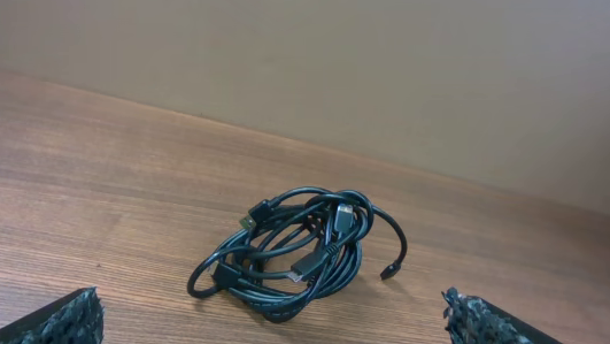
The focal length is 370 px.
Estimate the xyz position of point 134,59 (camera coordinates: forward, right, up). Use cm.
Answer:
(54.7, -25.5, 16.9)

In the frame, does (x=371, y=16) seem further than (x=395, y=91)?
No

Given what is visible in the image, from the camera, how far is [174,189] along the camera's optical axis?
407 mm

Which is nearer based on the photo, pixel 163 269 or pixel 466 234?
pixel 163 269

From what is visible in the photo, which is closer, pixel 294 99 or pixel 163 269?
pixel 163 269

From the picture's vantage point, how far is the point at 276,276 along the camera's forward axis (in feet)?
0.95

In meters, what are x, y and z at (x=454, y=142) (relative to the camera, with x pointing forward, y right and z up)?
(0.678, 0.265, 0.053)

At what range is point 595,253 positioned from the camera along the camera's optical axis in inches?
24.03

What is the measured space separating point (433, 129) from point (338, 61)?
21.2 centimetres

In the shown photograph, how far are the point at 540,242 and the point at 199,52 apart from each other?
0.59m

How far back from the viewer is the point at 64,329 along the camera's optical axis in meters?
0.08

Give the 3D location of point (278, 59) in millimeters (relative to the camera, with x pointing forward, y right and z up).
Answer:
(573, -41, 172)

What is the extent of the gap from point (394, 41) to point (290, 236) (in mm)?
380

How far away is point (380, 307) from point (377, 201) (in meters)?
0.20

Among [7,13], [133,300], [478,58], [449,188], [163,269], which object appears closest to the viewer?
[133,300]

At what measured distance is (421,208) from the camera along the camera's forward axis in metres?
0.55

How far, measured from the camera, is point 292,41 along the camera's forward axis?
22.15 inches

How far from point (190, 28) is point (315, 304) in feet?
1.39

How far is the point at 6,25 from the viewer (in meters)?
0.50

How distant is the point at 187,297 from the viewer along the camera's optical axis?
11.52 inches

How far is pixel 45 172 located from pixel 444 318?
0.42 meters

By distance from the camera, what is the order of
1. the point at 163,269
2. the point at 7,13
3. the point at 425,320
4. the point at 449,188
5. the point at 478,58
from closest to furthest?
the point at 163,269, the point at 425,320, the point at 7,13, the point at 478,58, the point at 449,188

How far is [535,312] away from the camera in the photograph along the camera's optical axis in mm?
425
